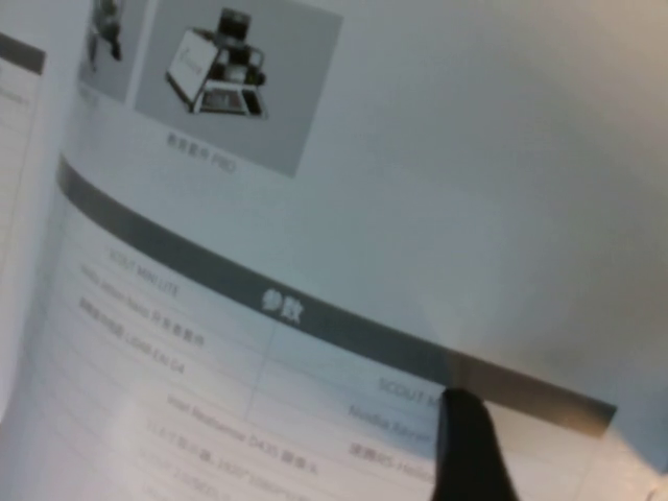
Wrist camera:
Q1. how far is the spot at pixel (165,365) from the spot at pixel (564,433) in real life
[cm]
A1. 9.2 cm.

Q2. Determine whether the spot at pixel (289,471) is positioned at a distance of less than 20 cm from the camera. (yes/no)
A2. Yes.

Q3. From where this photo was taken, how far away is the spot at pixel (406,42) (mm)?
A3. 123 mm.

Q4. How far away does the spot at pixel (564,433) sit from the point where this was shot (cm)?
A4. 13.1 cm.

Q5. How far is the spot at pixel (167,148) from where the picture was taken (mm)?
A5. 145 mm.

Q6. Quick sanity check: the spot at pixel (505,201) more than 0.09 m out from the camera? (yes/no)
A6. Yes.

